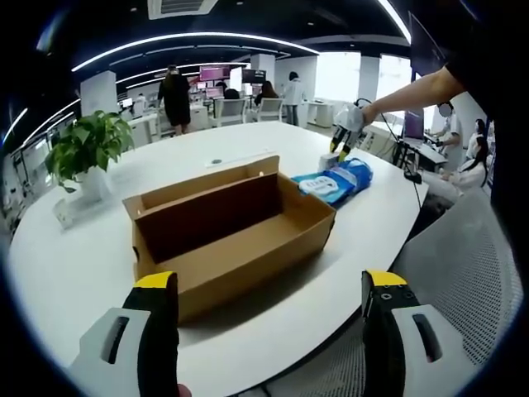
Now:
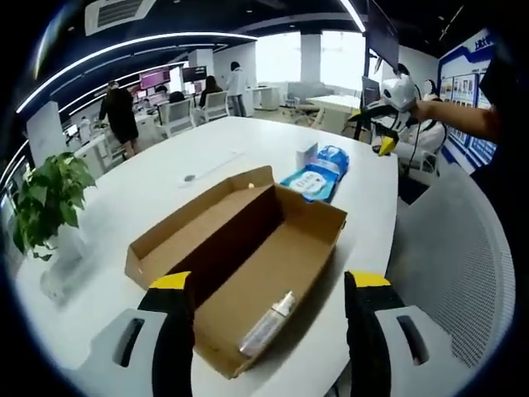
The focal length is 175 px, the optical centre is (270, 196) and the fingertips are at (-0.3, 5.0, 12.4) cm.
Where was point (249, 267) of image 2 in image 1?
[231, 240]
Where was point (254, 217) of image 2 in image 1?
[250, 197]
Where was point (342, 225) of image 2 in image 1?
[330, 224]
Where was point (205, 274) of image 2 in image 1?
[189, 231]
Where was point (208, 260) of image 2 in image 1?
[197, 221]
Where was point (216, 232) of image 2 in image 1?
[208, 195]
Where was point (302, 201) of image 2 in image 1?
[298, 192]
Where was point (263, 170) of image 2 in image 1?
[272, 160]
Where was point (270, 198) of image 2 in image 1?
[272, 186]
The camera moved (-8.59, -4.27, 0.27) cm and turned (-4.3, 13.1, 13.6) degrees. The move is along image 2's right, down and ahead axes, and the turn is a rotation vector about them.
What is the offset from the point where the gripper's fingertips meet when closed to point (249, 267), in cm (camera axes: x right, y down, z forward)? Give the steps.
In image 1: (231, 240)
Lens distortion: small
Corrected for the turn = (231, 240) rotated by (4.3, -13.1, -13.6) degrees = (198, 242)
Shift in x = 198 - 249 = -51 px
Pixels from centre = 198 - 270 = -72 px
Depth = (focal length * move right - pixels from centre * move ahead) / shift = (175 * (-8.59) - (-72) * 0.27) / (-51) = (-1503.25 - (-19.44)) / (-51) = -1483.81 / (-51) = 29.1 cm
Right of the camera: about -3.9 cm
Down from the camera: about 12.6 cm
From the fingertips = (right, down, depth) - fingertips = (-3.9, 12.6, 29.1) - (-0.3, 5.0, 12.4) = (-3.6, 7.6, 16.7) cm
Between the fingers? no
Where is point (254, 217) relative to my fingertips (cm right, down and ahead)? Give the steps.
In image 1: (250, 197)
Lens distortion: small
Corrected for the turn = (250, 197) rotated by (4.3, -13.1, -13.6) degrees = (207, 193)
Shift in x = 207 - 254 = -47 px
Pixels from centre = 207 - 270 = -63 px
Depth = (focal length * move right - pixels from centre * move ahead) / shift = (175 * (-8.59) - (-63) * 0.27) / (-47) = (-1503.25 - (-17.01)) / (-47) = -1486.24 / (-47) = 31.6 cm
Right of the camera = (x - centre x) * depth / focal length = (254 - 270) * 31.6 / 175 = -2.9 cm
Down from the camera = (y - centre y) * depth / focal length = (217 - 196) * 31.6 / 175 = 3.8 cm
From the fingertips = (right, down, depth) - fingertips = (-2.9, 3.8, 31.6) - (-0.3, 5.0, 12.4) = (-2.6, -1.2, 19.2) cm
Between the fingers? no
